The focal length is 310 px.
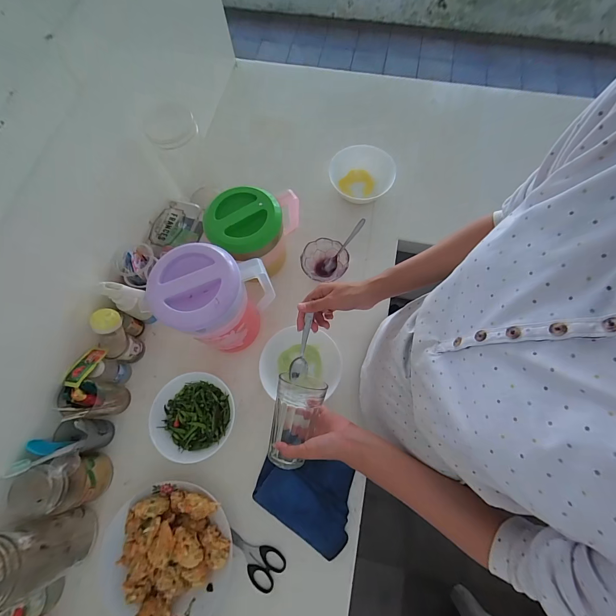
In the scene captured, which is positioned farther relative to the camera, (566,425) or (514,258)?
(514,258)

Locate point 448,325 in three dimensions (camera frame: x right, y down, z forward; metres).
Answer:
(0.143, 0.017, 0.318)

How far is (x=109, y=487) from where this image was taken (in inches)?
21.57

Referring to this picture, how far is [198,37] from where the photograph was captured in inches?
31.88

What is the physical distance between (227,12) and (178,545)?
2.918 metres

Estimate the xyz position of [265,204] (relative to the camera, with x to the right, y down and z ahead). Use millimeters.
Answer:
(-75, -182, 552)

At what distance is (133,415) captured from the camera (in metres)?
0.599

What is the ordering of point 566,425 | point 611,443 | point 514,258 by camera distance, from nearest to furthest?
point 611,443
point 566,425
point 514,258

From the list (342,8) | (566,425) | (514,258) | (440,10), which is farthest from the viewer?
(342,8)

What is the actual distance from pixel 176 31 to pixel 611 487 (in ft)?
3.614

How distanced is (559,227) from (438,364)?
154mm

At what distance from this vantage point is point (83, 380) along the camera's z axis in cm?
49.9

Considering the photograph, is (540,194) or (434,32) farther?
(434,32)

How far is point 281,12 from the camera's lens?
2092 millimetres

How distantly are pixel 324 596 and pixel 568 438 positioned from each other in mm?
491

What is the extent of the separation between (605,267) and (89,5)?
1.031 m

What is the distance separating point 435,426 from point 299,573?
385 millimetres

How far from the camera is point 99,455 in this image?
1.827 feet

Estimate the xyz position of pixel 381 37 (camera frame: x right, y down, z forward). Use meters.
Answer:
(0.456, -1.679, 1.943)

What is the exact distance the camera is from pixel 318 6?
6.896ft

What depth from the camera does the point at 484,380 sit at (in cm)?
25.3

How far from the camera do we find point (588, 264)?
20.9 centimetres
